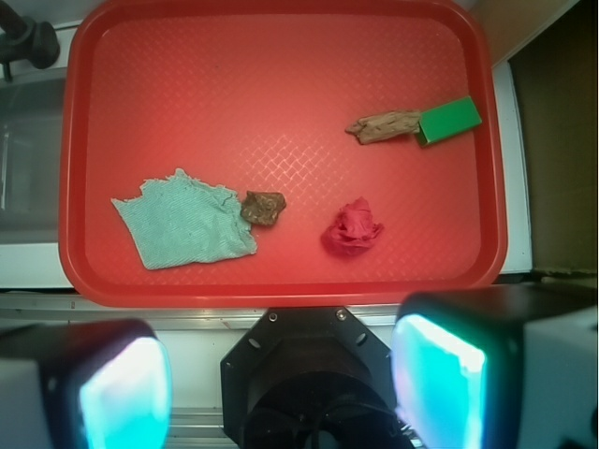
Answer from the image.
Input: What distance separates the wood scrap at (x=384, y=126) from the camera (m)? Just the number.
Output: 0.276
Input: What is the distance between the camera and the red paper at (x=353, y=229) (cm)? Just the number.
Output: 23.9
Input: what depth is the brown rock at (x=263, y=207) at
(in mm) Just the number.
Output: 261
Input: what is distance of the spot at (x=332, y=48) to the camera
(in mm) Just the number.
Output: 293
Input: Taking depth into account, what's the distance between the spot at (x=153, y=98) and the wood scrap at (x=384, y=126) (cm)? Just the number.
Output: 21.6
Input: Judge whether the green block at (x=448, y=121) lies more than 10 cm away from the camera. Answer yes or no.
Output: yes
